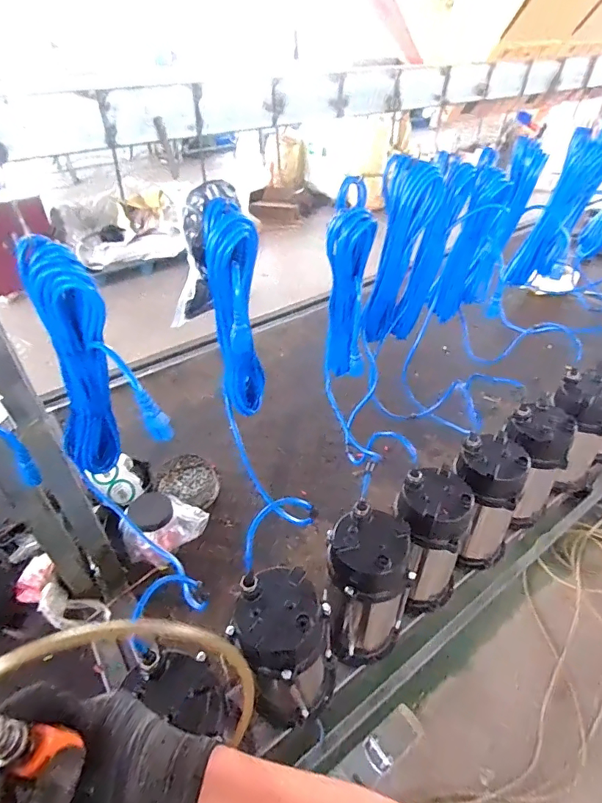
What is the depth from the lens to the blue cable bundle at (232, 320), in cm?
66.2
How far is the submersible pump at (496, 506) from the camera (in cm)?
83.9
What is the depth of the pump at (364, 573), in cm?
71.0
